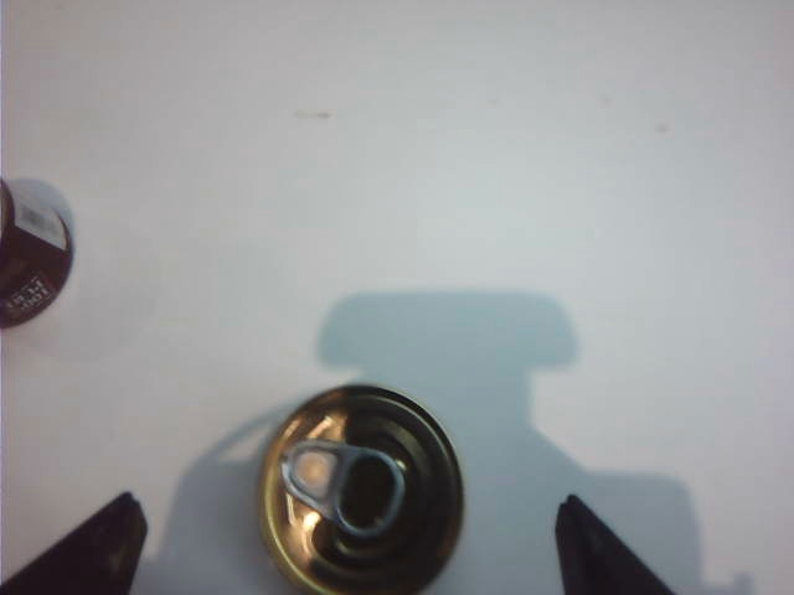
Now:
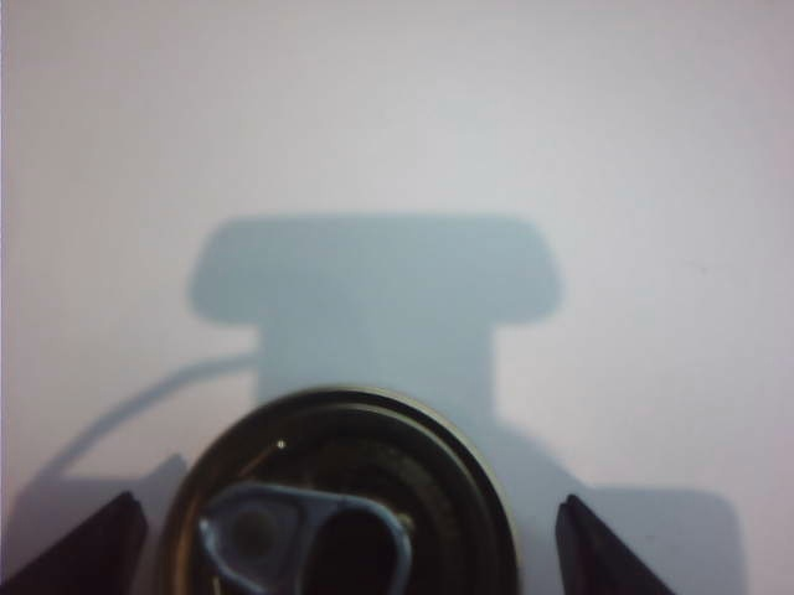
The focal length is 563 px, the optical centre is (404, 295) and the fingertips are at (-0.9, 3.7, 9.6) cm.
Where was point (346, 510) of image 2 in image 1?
[365, 456]
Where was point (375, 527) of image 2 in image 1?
[383, 468]
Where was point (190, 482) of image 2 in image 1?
[278, 436]
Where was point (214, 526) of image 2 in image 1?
[289, 463]
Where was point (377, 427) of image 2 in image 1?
[383, 409]
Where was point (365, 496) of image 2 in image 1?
[377, 449]
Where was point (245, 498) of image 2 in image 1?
[308, 448]
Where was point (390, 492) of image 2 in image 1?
[393, 449]
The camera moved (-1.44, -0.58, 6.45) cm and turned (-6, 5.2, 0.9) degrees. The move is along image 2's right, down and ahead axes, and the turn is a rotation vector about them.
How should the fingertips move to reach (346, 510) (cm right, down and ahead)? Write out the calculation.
Match in image 1: (365, 456)
Lens distortion: small
With the camera's turn undone = (365, 456) rotated by (6, -5.2, -0.9) degrees = (317, 396)
Shift in y = 396 - 510 = -114 px
Pixels from centre = 396 - 295 = 101 px
Depth = (focal length * move down - pixels from centre * move ahead) / shift = (563 * (-0.58) - 101 * 6.45) / (-114) = (-326.54 - 651.45) / (-114) = -977.99 / (-114) = 8.6 cm
Right of the camera = (x - centre x) * depth / focal length = (346 - 404) * 8.6 / 563 = -0.9 cm
Down from the camera = (y - centre y) * depth / focal length = (510 - 295) * 8.6 / 563 = 3.3 cm
Offset = (right, down, depth) - fingertips = (-0.9, 3.3, 8.6) - (-0.9, 3.7, 9.6) = (0.0, -0.4, -1.0) cm
Is that point where the fingertips would close? yes
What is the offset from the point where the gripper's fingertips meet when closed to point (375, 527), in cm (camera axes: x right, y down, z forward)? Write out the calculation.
Match in image 1: (383, 468)
Lens distortion: small
With the camera's turn undone = (383, 468) rotated by (6, -5.2, -0.9) degrees = (335, 407)
Shift in y = 407 - 527 = -120 px
Pixels from centre = 407 - 295 = 112 px
Depth = (focal length * move down - pixels from centre * move ahead) / shift = (563 * (-0.58) - 112 * 6.45) / (-120) = (-326.54 - 722.4) / (-120) = -1048.94 / (-120) = 8.7 cm
Right of the camera = (x - centre x) * depth / focal length = (375 - 404) * 8.7 / 563 = -0.4 cm
Down from the camera = (y - centre y) * depth / focal length = (527 - 295) * 8.7 / 563 = 3.6 cm
Offset = (right, down, depth) - fingertips = (-0.4, 3.6, 8.7) - (-0.9, 3.7, 9.6) = (0.5, -0.1, -0.9) cm
Is that point where the fingertips would close? yes
